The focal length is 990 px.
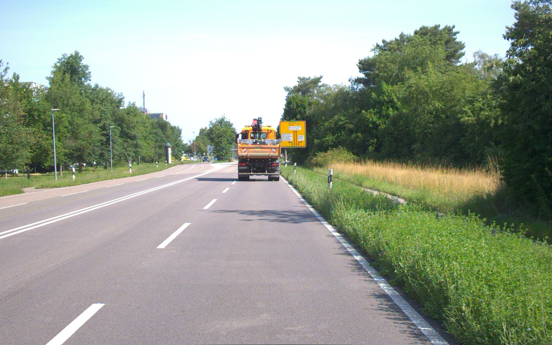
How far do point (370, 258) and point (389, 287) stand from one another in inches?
125

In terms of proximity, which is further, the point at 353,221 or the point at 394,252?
the point at 353,221

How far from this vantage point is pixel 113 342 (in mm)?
8030

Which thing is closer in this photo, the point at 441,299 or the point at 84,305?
the point at 441,299

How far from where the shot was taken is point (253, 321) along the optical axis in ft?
29.7

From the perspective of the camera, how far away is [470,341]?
7.87 m

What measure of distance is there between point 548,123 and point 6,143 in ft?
180

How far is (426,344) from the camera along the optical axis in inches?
316

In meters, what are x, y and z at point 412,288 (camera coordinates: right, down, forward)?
(1.55, 1.32, 11.00)

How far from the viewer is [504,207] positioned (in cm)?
2349

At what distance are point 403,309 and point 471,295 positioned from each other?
5.56 ft

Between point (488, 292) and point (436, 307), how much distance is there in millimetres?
1452

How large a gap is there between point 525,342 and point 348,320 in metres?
2.84

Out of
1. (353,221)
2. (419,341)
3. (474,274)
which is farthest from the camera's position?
(353,221)

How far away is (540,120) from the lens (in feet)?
71.8

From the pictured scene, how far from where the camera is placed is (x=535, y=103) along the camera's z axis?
827 inches

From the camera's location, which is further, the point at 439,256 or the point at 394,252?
the point at 394,252

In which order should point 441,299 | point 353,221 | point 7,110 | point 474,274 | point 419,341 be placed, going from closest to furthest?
point 419,341
point 474,274
point 441,299
point 353,221
point 7,110

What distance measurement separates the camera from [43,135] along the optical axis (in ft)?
240

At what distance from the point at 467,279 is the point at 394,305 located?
1.63 metres

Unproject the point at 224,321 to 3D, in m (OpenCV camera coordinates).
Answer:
(-0.45, 1.39, 9.01)

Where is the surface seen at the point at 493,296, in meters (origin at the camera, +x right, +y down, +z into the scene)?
(1.64, 0.95, 7.38)

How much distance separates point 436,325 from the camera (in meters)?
8.87
